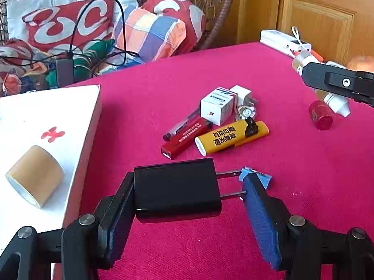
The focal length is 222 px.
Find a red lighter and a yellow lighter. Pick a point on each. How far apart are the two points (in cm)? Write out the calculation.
Red lighter: at (185, 138), depth ≈ 26.2 cm
Yellow lighter: at (231, 138), depth ≈ 24.8 cm
Gap in the image plane ≈ 5.3 cm
Depth gap = 26.2 − 24.8 = 1.4 cm
Total distance = √(gap in the image plane² + depth gap²) = √(5.3² + 1.4²) = 5.5 cm
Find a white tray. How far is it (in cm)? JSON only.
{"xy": [86, 142], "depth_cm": 22.4}
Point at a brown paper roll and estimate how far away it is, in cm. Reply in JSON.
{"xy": [35, 180], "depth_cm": 16.7}
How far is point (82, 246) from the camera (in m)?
0.061
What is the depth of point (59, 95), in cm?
30.7
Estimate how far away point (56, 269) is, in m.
0.112
